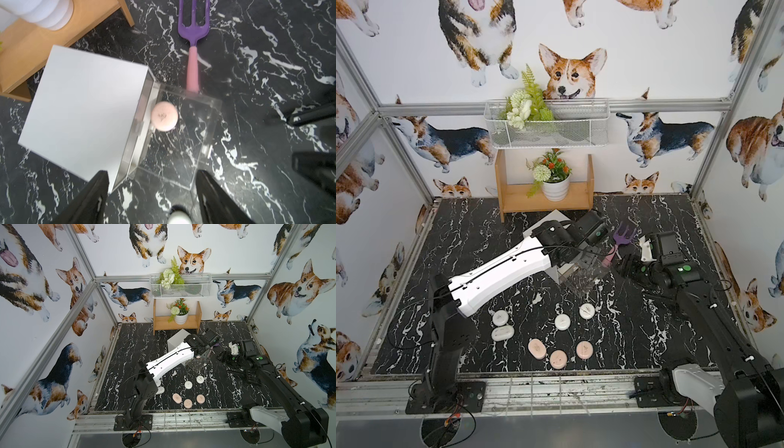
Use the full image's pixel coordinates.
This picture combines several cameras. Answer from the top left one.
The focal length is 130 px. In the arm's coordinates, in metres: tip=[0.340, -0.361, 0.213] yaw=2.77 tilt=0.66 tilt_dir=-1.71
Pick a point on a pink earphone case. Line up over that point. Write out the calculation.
Pink earphone case: pixel (164, 116)
Spot straight below the gripper: (169, 142)
Offset right in the picture ~ -0.004 m
Offset up in the picture ~ 0.051 m
Picture right, in the arm's axes = (cos(yaw), sin(yaw)) = (cos(2.77), sin(2.77)) = (-0.932, 0.363)
Picture up, in the arm's axes = (-sin(yaw), cos(yaw)) = (-0.363, -0.932)
Move = offset right * picture right + offset up * picture up = -0.004 * (-0.932, 0.363) + 0.051 * (-0.363, -0.932) = (-0.015, -0.049) m
Goal = tip + move = (0.340, -0.361) + (-0.015, -0.049) = (0.325, -0.410) m
Distance to move = sqrt((-0.015)**2 + (-0.049)**2) = 0.051 m
Lined up already (within 0.02 m)? 0.051 >= 0.02, so no
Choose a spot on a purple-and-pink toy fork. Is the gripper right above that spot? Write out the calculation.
Purple-and-pink toy fork: pixel (192, 36)
Spot straight below the gripper: (169, 142)
Offset right in the picture ~ 0.059 m
Offset up in the picture ~ 0.224 m
Picture right, in the arm's axes = (cos(yaw), sin(yaw)) = (cos(2.77), sin(2.77)) = (-0.932, 0.363)
Picture up, in the arm's axes = (-sin(yaw), cos(yaw)) = (-0.363, -0.932)
Move = offset right * picture right + offset up * picture up = 0.059 * (-0.932, 0.363) + 0.224 * (-0.363, -0.932) = (-0.136, -0.187) m
Goal = tip + move = (0.340, -0.361) + (-0.136, -0.187) = (0.204, -0.548) m
Distance to move = sqrt((-0.136)**2 + (-0.187)**2) = 0.231 m
Lined up (within 0.02 m)? 0.231 >= 0.02, so no
